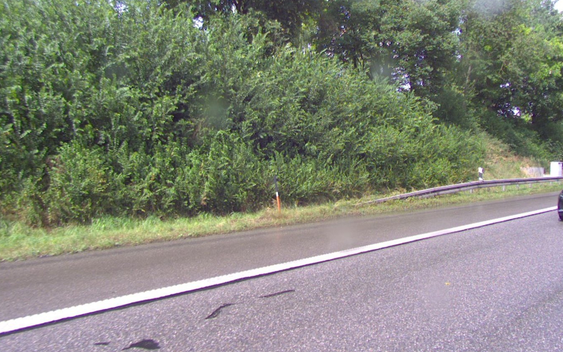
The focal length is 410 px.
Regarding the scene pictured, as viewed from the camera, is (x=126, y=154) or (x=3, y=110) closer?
(x=3, y=110)

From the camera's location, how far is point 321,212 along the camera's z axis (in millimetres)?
11500

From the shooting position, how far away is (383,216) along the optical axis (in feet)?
38.8

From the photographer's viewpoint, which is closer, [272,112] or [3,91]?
[3,91]

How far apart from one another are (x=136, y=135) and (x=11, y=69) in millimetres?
3428

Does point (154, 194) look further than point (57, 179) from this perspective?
Yes

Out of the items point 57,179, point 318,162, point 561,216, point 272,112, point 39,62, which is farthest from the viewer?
point 318,162

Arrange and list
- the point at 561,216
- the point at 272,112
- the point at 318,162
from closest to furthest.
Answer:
1. the point at 561,216
2. the point at 272,112
3. the point at 318,162

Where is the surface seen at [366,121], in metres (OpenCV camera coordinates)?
(3.83, -2.39, 18.89)

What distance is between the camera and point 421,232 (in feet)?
29.9

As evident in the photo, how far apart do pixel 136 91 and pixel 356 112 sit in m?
10.9

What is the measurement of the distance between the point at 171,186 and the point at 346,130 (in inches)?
315

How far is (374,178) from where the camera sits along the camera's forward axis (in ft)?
60.4

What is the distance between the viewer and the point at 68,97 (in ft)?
35.4

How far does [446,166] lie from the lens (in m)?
22.2

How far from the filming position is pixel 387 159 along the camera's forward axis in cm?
1886

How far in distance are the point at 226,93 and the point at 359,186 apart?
6.95 metres

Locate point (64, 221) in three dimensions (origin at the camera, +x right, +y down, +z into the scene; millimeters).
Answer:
(-5098, 1027, 9514)

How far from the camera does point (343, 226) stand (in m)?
9.84

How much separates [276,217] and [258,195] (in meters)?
3.13

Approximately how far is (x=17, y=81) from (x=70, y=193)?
2.86m

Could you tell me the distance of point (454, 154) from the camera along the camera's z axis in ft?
77.6

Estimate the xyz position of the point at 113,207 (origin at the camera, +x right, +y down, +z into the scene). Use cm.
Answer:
(-417, 76, 1012)
